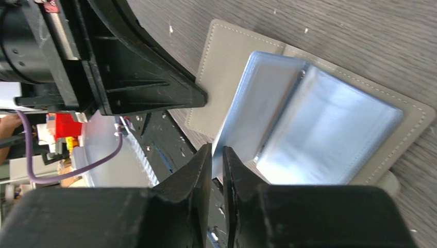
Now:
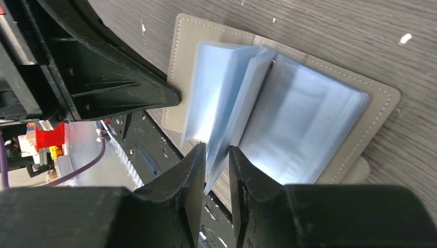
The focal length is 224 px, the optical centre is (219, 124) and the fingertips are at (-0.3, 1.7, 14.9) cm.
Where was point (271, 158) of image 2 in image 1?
[296, 166]
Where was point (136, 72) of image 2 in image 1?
[167, 72]
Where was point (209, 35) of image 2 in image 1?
[240, 41]
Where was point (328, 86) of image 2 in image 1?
[361, 99]
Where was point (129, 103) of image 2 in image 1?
[157, 102]
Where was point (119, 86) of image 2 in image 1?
[150, 84]
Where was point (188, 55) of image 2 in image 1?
[219, 59]
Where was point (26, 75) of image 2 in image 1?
[69, 69]
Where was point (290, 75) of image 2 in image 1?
[320, 85]
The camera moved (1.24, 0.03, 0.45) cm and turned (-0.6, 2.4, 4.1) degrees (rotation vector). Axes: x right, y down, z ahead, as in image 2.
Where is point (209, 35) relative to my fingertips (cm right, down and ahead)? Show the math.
Same point in image 1: (240, 41)
Lens distortion: small
Without the rotation = (240, 41) rotated by (0.6, -2.4, -4.1) degrees = (225, 38)
Shift in x = 225 − 209 = 16 px
Pixels from centre = 225 − 219 = 6 px
Depth = (focal length × move right − pixels from centre × move ahead) / shift = (224 × 1.24 − 6 × 0.45) / 16 = (277.76 − 2.7) / 16 = 275.06 / 16 = 17.2 cm
Right of the camera = (x − centre x) × depth / focal length = (209 − 219) × 17.2 / 224 = -0.8 cm
Down from the camera = (y − centre y) × depth / focal length = (35 − 124) × 17.2 / 224 = -6.8 cm
From the fingertips = (right, down, depth) − fingertips = (-0.8, -6.8, 17.2) − (-0.3, 1.7, 14.9) = (-0.5, -8.5, 2.3) cm
Is that point where the fingertips would close? no
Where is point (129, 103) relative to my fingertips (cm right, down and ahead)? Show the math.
Same point in image 1: (157, 102)
Lens distortion: small
Without the rotation = (157, 102) rotated by (0.6, -2.4, -4.1) degrees = (145, 104)
Shift in x = 145 − 129 = 16 px
Pixels from centre = 145 − 219 = -74 px
Depth = (focal length × move right − pixels from centre × move ahead) / shift = (224 × 1.24 − (-74) × 0.45) / 16 = (277.76 − (-33.3)) / 16 = 311.06 / 16 = 19.4 cm
Right of the camera = (x − centre x) × depth / focal length = (129 − 219) × 19.4 / 224 = -7.8 cm
Down from the camera = (y − centre y) × depth / focal length = (103 − 124) × 19.4 / 224 = -1.8 cm
From the fingertips = (right, down, depth) − fingertips = (-7.8, -1.8, 19.4) − (-0.3, 1.7, 14.9) = (-7.5, -3.5, 4.5) cm
Is that point where the fingertips would close? no
